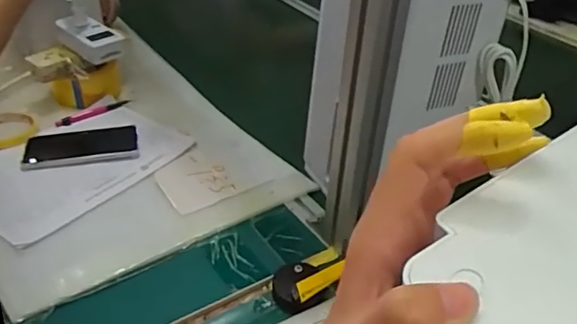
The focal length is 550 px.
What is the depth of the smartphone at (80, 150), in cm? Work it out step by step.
Opposite edges: (23, 155), (137, 142)
Real size across the view ≈ 17.2 cm
Apparent size = √((137 - 23)² + (155 - 142)²) = 115 px
Depth = focal length · real size / apparent size = 550 · 17.2 / 115 = 82.3 cm
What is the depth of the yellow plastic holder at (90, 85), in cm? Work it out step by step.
Opposite edges: (54, 99), (120, 77)
Real size across the view ≈ 12.0 cm
Apparent size = √((120 - 54)² + (99 - 77)²) = 70 px
Depth = focal length · real size / apparent size = 550 · 12.0 / 70 = 94.3 cm
